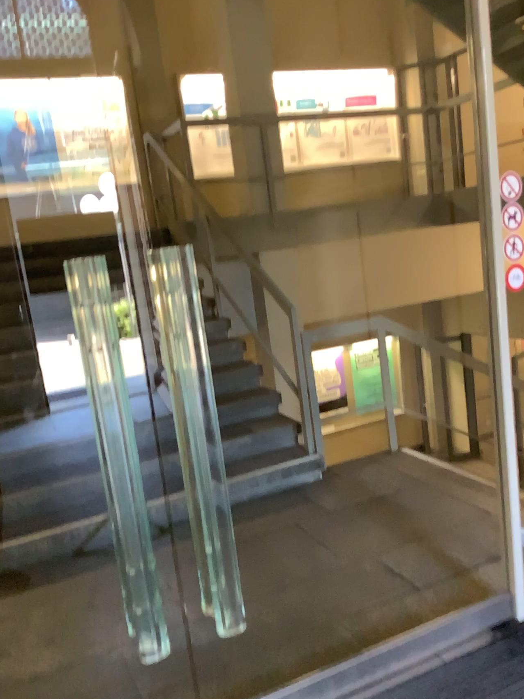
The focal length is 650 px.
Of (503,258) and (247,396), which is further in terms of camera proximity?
(247,396)

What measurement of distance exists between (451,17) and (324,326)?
2.16m

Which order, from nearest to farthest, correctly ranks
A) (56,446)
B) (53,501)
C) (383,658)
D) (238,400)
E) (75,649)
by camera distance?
1. (383,658)
2. (75,649)
3. (53,501)
4. (56,446)
5. (238,400)

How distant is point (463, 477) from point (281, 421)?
4.06ft

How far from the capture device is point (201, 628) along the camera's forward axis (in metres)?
2.54

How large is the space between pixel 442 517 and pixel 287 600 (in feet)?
3.36

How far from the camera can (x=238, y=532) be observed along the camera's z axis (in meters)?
3.50

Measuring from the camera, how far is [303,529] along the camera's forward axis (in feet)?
11.3

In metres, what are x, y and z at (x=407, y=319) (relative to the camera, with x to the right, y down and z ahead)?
(1.03, -0.21, 4.59)

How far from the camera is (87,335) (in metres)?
1.76

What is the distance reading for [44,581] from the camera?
10.7 ft

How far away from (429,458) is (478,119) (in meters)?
2.61

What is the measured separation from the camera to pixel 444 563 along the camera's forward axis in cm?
291

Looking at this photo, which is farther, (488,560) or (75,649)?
(488,560)

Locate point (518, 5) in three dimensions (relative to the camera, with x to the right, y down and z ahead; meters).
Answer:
(1.47, -1.97, 3.72)

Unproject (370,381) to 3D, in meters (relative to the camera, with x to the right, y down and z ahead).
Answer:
(0.74, 0.22, 4.42)

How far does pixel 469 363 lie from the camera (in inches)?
140

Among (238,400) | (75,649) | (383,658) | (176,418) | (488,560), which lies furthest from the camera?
(238,400)

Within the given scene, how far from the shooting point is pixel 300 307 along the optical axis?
161 inches

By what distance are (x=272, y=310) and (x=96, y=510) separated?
5.13 ft

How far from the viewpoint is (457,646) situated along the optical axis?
230cm

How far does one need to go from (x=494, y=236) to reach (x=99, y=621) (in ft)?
7.37

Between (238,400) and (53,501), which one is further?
(238,400)
